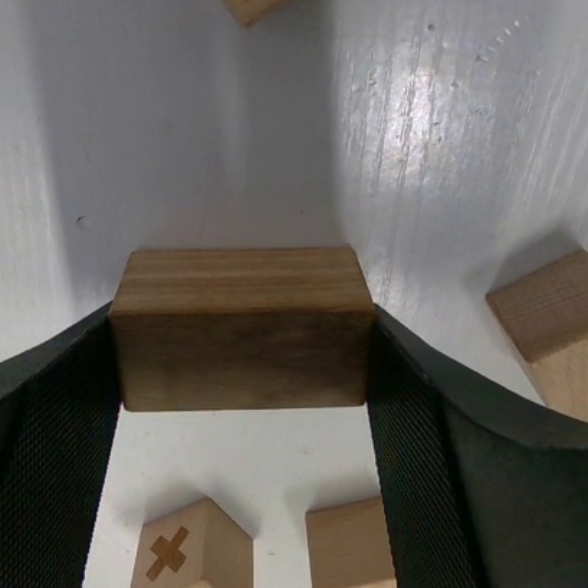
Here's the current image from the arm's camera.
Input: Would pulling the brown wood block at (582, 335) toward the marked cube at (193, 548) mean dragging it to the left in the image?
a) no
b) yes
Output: b
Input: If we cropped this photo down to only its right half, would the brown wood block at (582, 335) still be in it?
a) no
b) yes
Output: b
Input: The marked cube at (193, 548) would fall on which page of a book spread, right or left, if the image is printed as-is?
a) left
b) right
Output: a
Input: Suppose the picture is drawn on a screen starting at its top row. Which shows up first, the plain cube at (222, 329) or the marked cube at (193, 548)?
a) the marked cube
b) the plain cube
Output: b
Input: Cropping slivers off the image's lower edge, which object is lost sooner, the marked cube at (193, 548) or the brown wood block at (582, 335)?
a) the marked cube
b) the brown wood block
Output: a
